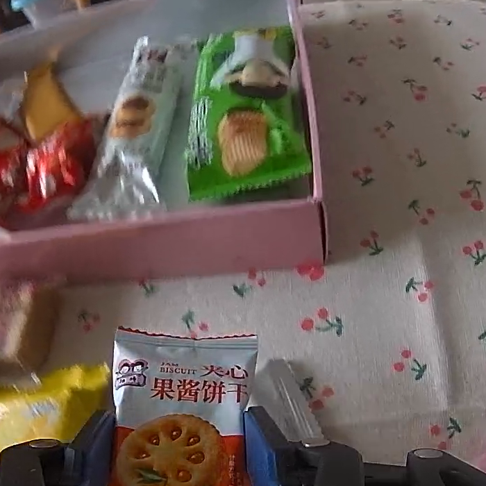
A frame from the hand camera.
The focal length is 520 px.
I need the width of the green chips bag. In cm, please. 4.9 centimeters
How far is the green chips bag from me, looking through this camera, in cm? 22.1 centimeters
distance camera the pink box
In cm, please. 20.9 centimeters
